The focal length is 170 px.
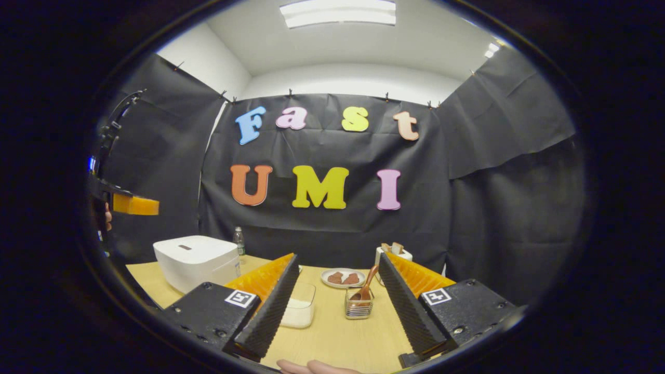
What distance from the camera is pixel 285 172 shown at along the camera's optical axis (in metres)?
1.05

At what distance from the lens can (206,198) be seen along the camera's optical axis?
872 mm

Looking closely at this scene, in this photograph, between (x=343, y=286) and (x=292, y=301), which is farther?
(x=343, y=286)

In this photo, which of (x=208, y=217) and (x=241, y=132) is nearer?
(x=208, y=217)

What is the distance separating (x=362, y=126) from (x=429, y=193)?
737 mm

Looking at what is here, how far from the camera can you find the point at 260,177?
1004 millimetres

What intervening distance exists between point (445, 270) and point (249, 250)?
137.7 centimetres

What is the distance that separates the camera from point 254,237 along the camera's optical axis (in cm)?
96.3

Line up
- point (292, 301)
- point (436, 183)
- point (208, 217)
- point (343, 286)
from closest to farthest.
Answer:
1. point (292, 301)
2. point (343, 286)
3. point (208, 217)
4. point (436, 183)

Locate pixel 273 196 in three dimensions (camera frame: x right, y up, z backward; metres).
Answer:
(-0.398, -0.051, -1.029)

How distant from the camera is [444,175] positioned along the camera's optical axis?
3.430 ft

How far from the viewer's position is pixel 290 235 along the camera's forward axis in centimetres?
102.6

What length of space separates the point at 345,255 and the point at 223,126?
1.45m

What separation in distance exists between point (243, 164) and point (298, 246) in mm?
718

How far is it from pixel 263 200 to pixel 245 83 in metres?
1.92

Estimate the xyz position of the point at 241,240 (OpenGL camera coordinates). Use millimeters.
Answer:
(-465, -288, -699)

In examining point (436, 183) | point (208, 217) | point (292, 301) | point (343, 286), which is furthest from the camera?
point (436, 183)

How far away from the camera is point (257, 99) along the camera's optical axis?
1.15m

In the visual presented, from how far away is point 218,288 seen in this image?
0.201 feet

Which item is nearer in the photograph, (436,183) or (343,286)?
(343,286)

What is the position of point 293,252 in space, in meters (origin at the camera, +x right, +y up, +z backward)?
(-0.276, -0.468, -1.008)

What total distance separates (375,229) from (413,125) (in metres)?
0.98

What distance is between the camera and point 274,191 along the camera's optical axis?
3.380 ft
